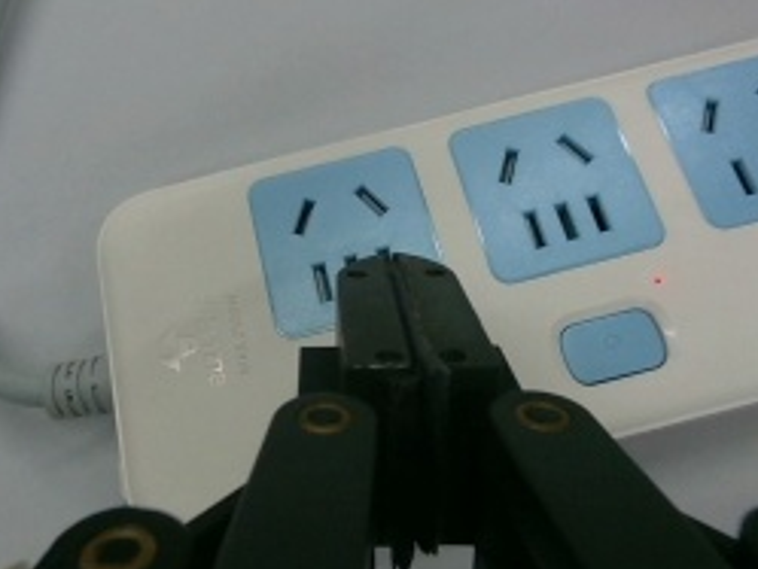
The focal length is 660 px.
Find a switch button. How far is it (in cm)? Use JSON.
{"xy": [610, 348], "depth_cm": 12.0}
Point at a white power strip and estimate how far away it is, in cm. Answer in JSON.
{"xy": [522, 223], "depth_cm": 12.8}
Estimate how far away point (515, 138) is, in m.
0.135
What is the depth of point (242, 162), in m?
0.172
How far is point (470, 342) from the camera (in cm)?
8.0
